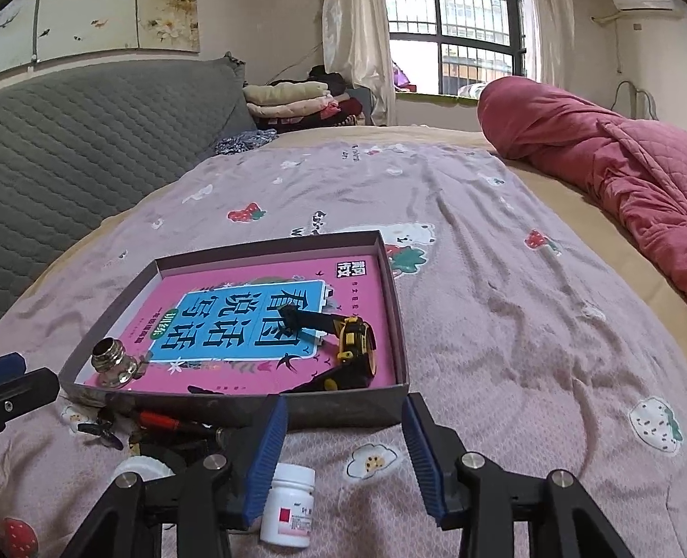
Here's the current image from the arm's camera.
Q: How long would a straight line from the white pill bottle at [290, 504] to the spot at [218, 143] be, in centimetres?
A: ~153.4cm
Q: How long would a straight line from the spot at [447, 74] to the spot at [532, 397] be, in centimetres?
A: ~367.6cm
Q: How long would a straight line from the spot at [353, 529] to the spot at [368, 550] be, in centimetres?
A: ~1.5cm
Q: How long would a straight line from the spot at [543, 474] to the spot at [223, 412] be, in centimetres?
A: ~20.6cm
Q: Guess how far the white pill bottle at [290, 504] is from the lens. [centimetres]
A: ~12.5cm
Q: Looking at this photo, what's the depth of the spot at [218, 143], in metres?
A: ~1.317m
